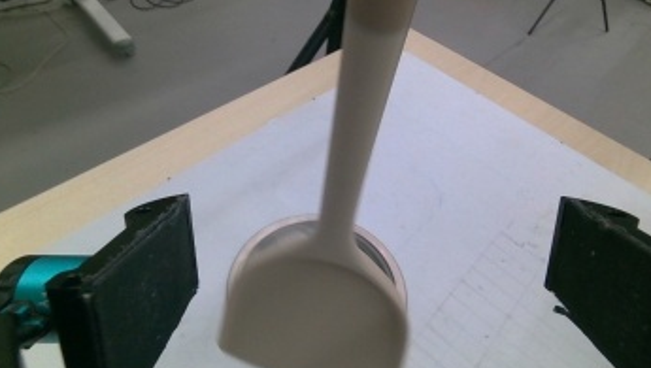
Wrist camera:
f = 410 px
Q1. From where the camera stands, is the spot at pixel (508,155) or the spot at pixel (514,108) closer?
A1. spot at pixel (508,155)

Q2. If I'm looking through this camera, how far away is the spot at pixel (193,146)? [centimetres] Number only.
A2. 44.2

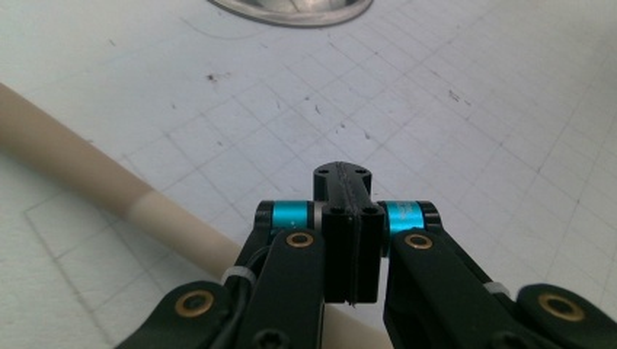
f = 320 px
Q3. From where the camera stands, is the pale handle at (88,175) or the spot at pixel (515,87) closer?
A3. pale handle at (88,175)

Q4. If I'm looking through this camera, how far away is the spot at pixel (520,170)? [centimetres] Number only.
A4. 17.5

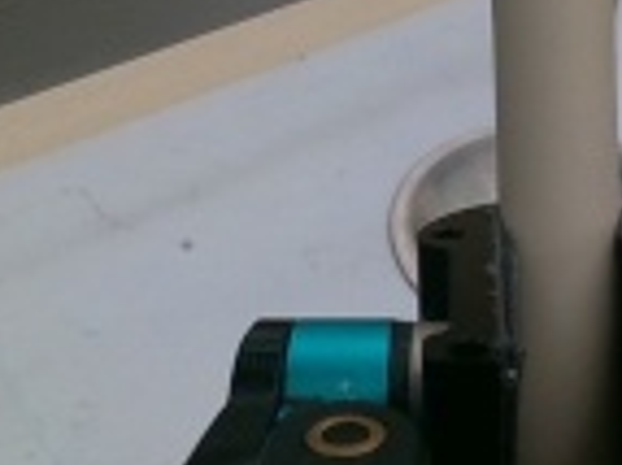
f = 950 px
Q5. From where the camera stands, is the spatula at (558,158) or the spot at pixel (254,315) closer?
A5. spatula at (558,158)

Q6. If I'm looking through this camera, how far away is the spot at pixel (176,271)? [centimetres] Number only.
A6. 42.8

